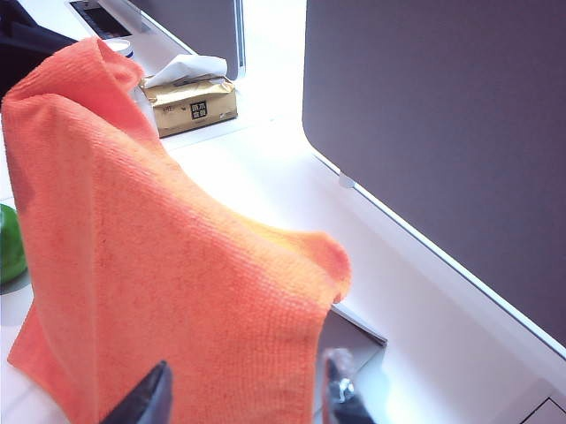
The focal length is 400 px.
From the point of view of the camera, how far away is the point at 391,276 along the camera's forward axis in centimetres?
43.0

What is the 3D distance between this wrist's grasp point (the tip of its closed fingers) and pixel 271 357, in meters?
0.069

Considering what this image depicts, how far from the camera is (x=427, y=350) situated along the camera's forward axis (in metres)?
0.367

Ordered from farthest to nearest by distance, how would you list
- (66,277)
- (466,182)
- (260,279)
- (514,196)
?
1. (466,182)
2. (514,196)
3. (66,277)
4. (260,279)

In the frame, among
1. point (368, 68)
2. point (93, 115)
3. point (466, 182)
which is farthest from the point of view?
point (368, 68)

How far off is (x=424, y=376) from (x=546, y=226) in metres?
0.159

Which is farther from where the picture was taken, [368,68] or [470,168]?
[368,68]

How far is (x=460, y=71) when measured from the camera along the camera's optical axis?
332mm

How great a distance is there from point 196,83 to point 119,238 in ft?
1.565

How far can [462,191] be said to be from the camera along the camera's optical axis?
0.375 m

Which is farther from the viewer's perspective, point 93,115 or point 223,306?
point 93,115

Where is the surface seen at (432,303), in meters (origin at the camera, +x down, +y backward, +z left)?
(0.093, -0.405, -0.145)

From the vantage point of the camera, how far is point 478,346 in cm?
37.0

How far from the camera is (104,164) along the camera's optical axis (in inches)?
8.03

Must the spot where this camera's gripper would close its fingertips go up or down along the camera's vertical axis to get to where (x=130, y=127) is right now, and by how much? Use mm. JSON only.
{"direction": "up", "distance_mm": 89}

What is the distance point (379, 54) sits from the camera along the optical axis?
0.399 metres

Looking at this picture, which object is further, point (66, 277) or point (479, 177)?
point (479, 177)

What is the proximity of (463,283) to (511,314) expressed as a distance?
0.052 metres

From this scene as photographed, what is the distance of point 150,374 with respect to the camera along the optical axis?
8.8cm

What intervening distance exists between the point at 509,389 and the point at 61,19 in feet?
4.065

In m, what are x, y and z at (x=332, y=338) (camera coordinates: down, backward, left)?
(0.118, -0.370, -0.041)

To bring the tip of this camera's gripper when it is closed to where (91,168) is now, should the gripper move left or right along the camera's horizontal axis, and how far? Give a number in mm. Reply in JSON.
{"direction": "left", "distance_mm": 94}

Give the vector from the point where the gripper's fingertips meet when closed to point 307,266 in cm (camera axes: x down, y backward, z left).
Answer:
(-1.6, -5.9, -1.6)

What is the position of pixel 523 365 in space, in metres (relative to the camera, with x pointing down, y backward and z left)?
(0.137, -0.356, -0.208)

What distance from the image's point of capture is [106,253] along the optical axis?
215mm

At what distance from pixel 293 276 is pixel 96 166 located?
4.93 inches

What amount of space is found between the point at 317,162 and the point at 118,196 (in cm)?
41.0
